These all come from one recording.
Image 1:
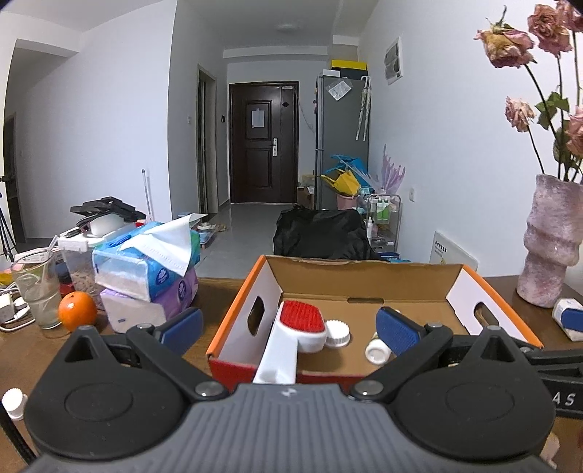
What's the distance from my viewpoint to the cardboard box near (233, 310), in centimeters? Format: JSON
{"answer_cm": 27}
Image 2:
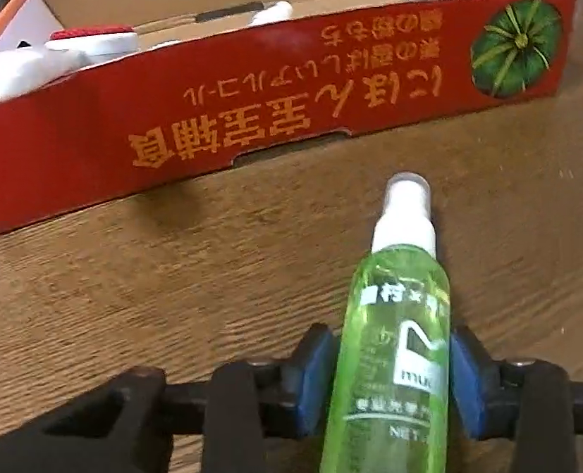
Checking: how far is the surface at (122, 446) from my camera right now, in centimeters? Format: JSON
{"answer_cm": 7}
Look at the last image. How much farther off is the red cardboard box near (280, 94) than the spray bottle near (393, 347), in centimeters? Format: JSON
{"answer_cm": 11}
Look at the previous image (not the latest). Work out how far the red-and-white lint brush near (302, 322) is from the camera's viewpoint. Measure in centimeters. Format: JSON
{"answer_cm": 27}
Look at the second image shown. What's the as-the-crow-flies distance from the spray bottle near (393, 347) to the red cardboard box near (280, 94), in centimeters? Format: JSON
{"answer_cm": 14}
